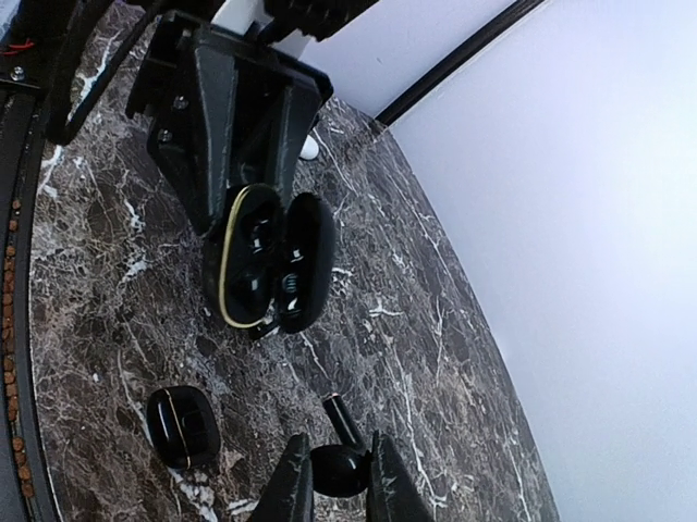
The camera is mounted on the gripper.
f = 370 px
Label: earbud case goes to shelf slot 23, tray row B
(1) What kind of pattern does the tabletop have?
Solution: marble-like with pale veins
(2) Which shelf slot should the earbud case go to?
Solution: slot 23
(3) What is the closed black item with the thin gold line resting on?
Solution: the dark marbled surface
(4) Relative to the camera, is the surface at (190, 501) nearer than the case located at (261, 261)? (yes/no)
Solution: No
(5) Estimate the true distance between the surface at (285, 382) and the surface at (187, 284). Answer in cm. Number only.
Solution: 11.3
(6) Find the real distance, not the image one, between the surface at (589, 69) and the case located at (261, 261). Answer in cm. Number only.
Solution: 80.4
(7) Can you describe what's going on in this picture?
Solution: A black robotic gripper holds a small, glossy black case open above a dark stone-look surface. Another small black item with a thin gold line rests on the surface, while a second pair of gripper fingers at the bottom is around a rounded dark object. A plain pale wall or panel fills the right side.
